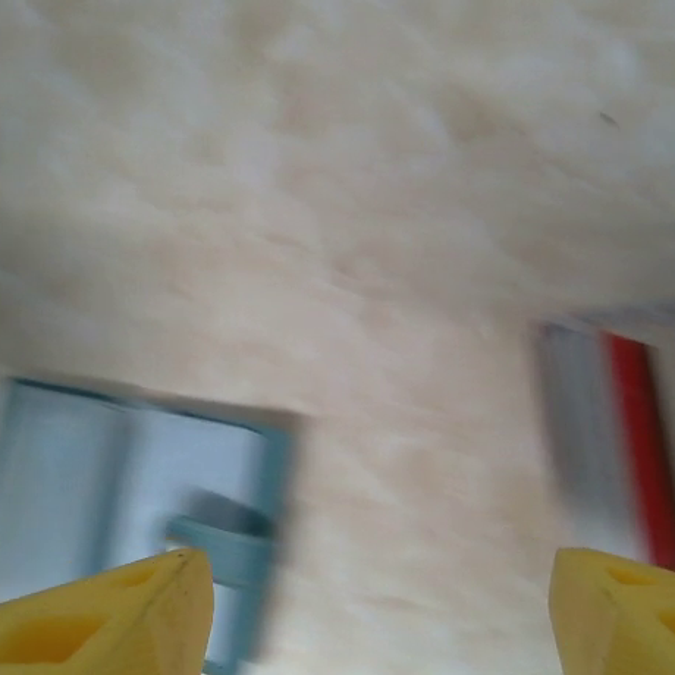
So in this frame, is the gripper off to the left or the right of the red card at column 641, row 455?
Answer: left
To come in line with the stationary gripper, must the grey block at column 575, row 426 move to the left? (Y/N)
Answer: Y
